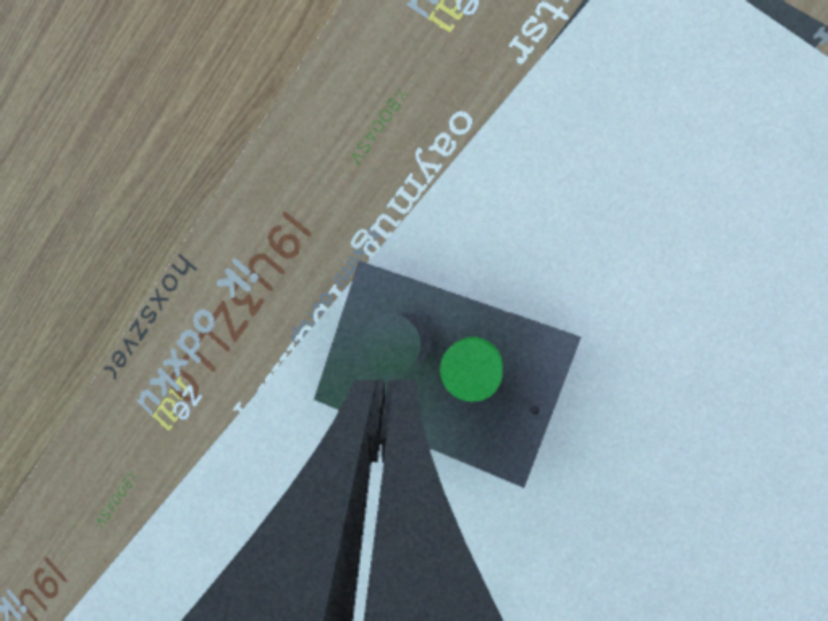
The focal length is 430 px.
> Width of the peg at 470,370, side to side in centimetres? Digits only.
2.7
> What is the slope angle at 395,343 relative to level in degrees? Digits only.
0
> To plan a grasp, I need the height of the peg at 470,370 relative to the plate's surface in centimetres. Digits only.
1.6
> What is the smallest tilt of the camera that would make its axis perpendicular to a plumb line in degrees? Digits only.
78
